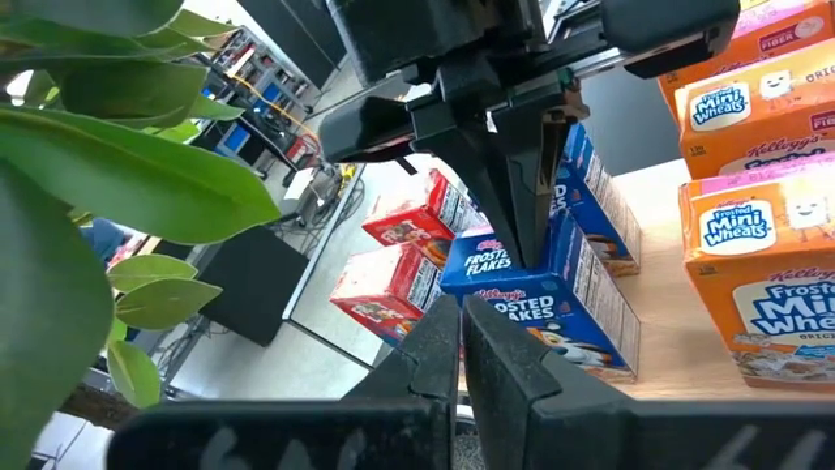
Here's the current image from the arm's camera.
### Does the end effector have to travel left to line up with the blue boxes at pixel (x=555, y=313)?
no

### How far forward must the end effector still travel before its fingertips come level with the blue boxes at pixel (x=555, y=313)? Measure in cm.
~9.3 centimetres

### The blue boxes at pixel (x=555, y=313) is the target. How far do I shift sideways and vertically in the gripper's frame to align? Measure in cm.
5.8 centimetres to the right; 5.4 centimetres down

